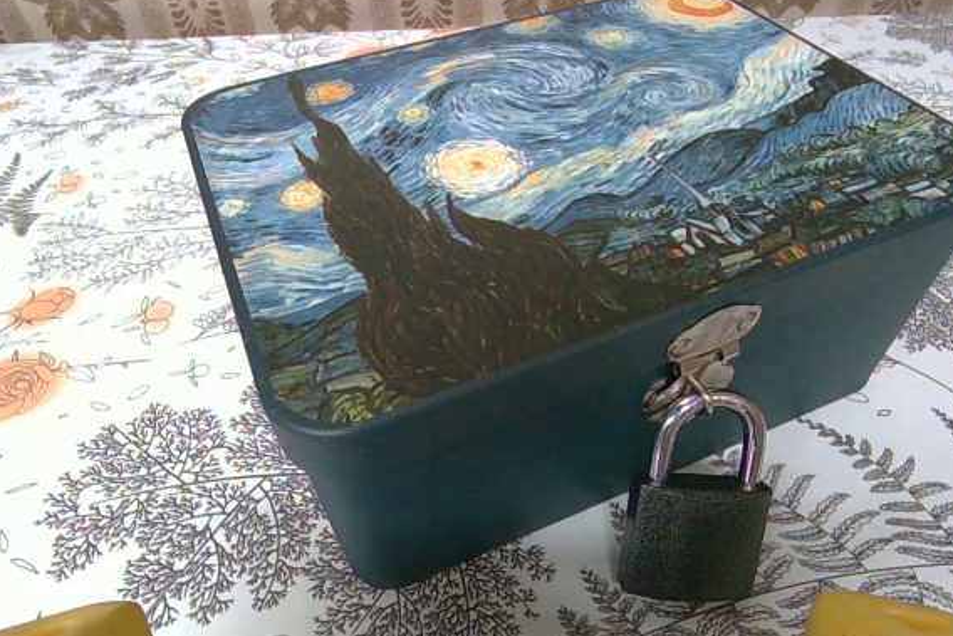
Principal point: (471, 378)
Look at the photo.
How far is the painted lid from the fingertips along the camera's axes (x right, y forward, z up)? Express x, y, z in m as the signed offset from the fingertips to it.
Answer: (-0.006, 0.051, 0.073)
